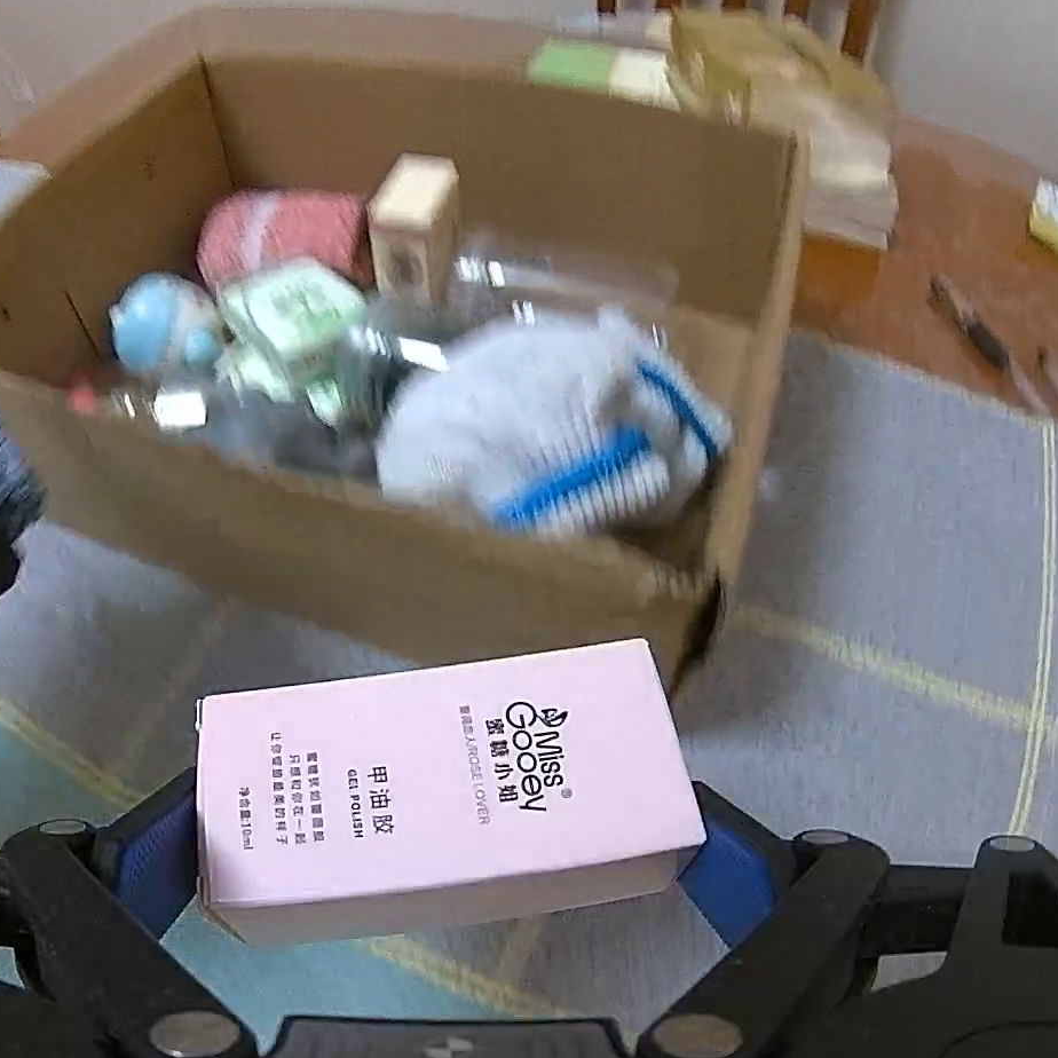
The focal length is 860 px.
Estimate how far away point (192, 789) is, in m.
0.120
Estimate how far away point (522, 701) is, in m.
0.125
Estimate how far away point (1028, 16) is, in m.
0.697
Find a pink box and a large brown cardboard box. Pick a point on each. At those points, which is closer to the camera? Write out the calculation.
Pink box: at (462, 795), depth: about 11.7 cm
Large brown cardboard box: at (226, 102), depth: about 36.1 cm
Depths: 11.7 < 36.1
Answer: pink box
